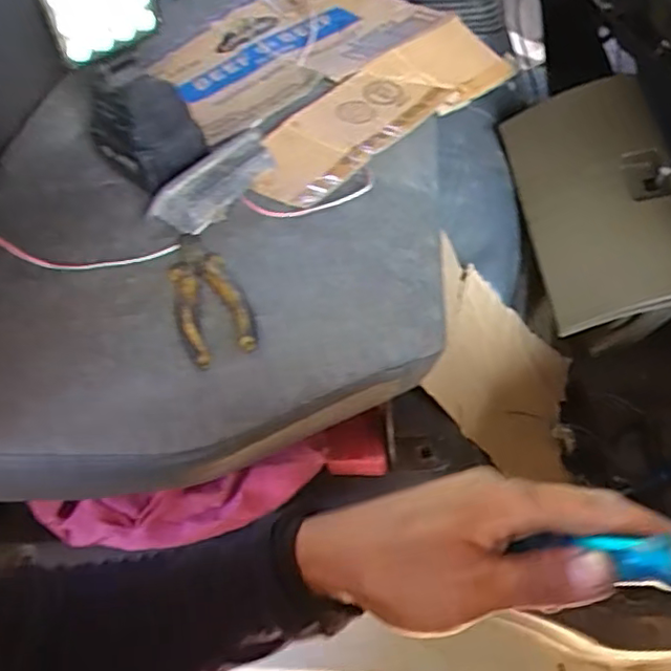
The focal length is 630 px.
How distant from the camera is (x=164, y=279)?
542mm

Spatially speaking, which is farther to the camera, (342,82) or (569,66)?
(569,66)

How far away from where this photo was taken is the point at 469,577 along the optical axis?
263mm

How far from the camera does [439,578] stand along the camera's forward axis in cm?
26.6

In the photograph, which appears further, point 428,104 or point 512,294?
point 512,294

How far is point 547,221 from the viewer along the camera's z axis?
89.6cm

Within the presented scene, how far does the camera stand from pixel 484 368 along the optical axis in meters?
0.794

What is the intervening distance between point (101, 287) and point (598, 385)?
0.713 m

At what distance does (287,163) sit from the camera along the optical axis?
2.119 feet

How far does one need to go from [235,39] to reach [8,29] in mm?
357

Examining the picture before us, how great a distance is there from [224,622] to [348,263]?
31.9 cm

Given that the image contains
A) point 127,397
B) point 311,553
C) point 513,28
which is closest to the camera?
point 311,553

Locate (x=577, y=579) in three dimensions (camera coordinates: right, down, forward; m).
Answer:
(0.104, 0.105, 0.270)

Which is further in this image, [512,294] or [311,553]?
[512,294]

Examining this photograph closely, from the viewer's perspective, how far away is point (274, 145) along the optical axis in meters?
0.656

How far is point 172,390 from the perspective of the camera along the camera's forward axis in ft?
1.506

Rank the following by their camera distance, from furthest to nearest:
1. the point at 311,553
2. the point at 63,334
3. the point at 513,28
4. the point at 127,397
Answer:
the point at 513,28
the point at 63,334
the point at 127,397
the point at 311,553

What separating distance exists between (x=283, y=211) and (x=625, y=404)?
22.32 inches

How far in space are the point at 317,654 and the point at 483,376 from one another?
1.263ft

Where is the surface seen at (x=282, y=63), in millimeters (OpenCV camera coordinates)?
(-68, -348, 802)

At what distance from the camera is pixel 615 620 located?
2.366ft

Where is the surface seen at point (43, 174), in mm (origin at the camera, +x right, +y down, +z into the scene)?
(-331, -182, 711)

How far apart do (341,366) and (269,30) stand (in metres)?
0.605
